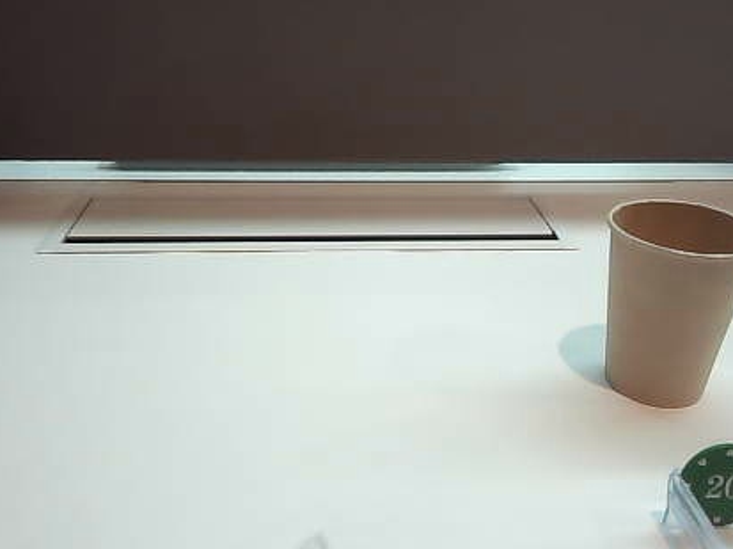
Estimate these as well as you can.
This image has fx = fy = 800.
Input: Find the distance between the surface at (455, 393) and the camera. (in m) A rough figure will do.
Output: 0.43
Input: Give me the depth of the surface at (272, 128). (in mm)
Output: 688
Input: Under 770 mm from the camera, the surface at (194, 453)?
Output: yes
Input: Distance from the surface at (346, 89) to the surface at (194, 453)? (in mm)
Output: 385
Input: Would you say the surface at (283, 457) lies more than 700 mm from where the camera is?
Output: no
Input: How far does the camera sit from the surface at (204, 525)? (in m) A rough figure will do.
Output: 0.34
